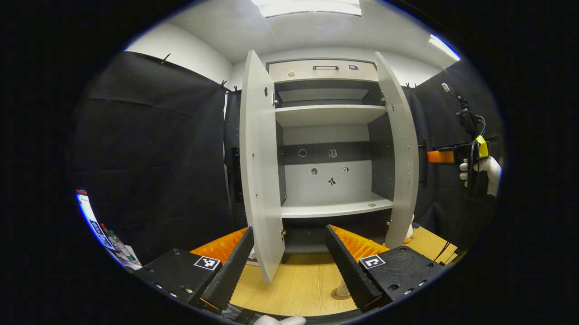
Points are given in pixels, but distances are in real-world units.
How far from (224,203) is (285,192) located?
2.094ft

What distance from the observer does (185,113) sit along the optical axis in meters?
0.683

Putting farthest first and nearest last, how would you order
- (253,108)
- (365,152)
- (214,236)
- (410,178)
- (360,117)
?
(214,236), (365,152), (360,117), (410,178), (253,108)

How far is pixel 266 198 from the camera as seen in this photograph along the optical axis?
0.350 metres

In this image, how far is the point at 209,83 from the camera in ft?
2.643

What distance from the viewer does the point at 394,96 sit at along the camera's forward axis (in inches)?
14.10

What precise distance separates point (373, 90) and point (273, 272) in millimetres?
893

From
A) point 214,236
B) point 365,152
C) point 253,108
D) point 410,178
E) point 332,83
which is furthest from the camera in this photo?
point 214,236

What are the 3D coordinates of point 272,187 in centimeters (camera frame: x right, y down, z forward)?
(-4.9, 7.8, 41.4)

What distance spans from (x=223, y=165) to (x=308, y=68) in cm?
96.7

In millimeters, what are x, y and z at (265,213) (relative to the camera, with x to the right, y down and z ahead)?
(-57, 139, 333)

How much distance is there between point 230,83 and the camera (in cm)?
151.2

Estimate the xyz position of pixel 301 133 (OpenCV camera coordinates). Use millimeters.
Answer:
(64, -184, 740)

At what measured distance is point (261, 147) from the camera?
34.6cm

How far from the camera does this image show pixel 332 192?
728mm

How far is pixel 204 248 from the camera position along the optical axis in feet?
0.278

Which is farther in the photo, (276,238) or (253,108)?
(276,238)

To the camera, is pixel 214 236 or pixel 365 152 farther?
pixel 214 236

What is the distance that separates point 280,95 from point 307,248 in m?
0.796

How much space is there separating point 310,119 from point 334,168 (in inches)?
11.98

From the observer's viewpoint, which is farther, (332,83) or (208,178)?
(208,178)

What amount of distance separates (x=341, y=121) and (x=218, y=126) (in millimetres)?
884

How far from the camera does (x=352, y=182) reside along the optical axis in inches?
28.06
